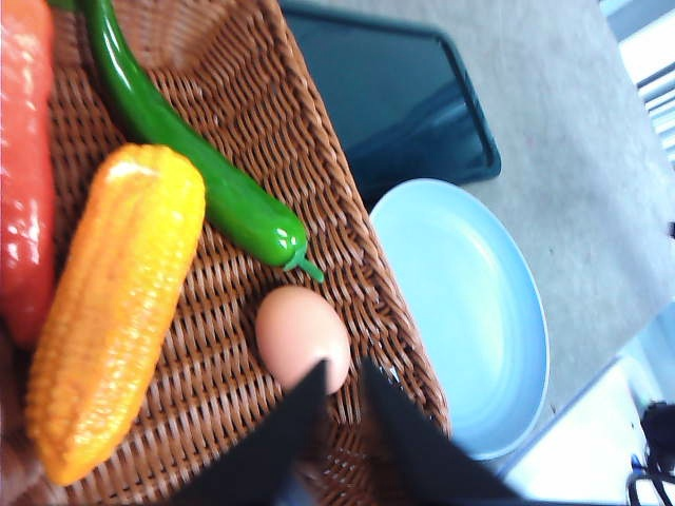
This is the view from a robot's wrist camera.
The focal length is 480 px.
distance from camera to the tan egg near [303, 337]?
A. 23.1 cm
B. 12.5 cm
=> A. 23.1 cm
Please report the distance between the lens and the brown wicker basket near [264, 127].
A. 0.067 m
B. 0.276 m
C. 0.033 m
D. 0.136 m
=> B. 0.276 m
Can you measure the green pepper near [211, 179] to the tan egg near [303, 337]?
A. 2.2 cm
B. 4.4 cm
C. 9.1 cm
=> C. 9.1 cm
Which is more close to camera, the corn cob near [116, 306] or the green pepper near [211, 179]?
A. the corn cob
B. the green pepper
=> A. the corn cob
